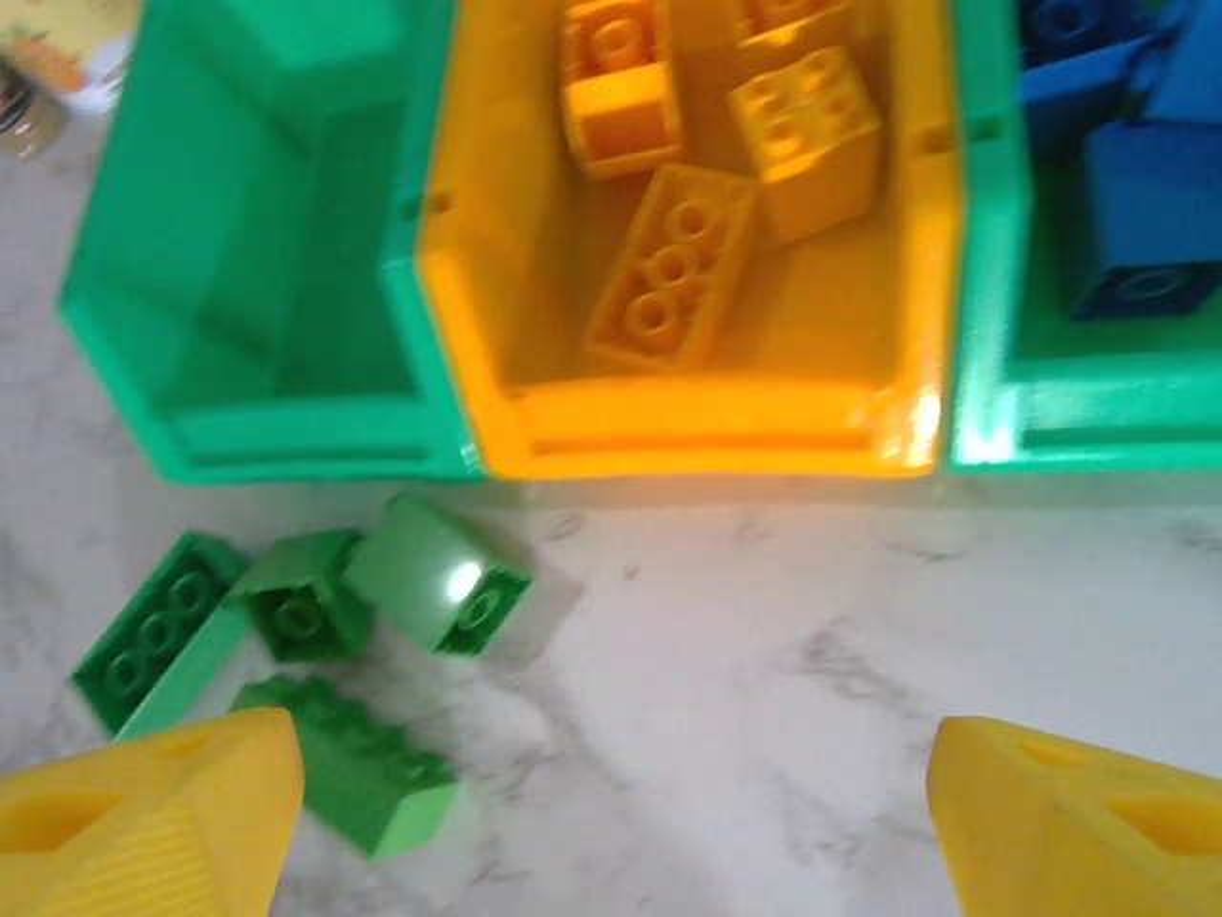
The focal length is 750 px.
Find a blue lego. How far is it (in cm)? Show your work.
Position in the image: (1138, 220)
Opposite edges: (1140, 127), (1140, 316)
Size in the image = 316 - 127 = 189 px
Physical size ≈ 4.7 cm
Depth = focal length × physical size / size in the image = 750 × 4.7 / 189 = 18.7 cm
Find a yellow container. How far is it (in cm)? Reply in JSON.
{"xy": [736, 415], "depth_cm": 18.6}
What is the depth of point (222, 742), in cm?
8.0
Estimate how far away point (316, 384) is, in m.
0.279
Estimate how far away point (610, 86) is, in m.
0.225
